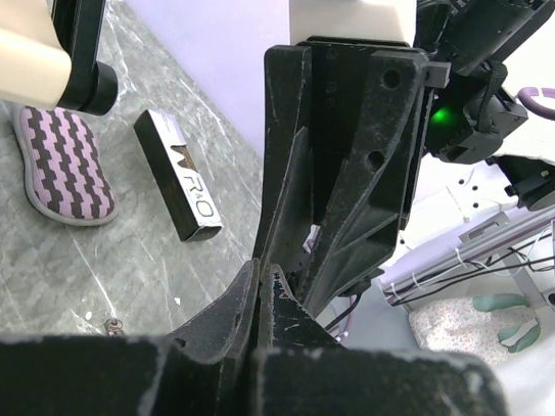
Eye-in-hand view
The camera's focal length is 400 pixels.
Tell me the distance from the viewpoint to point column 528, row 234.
approximately 30.7in
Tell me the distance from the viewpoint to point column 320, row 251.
approximately 6.5in
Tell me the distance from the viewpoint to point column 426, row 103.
approximately 7.1in
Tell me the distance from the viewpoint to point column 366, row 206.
approximately 7.4in
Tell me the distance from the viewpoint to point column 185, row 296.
approximately 18.2in
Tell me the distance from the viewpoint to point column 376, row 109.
approximately 6.4in
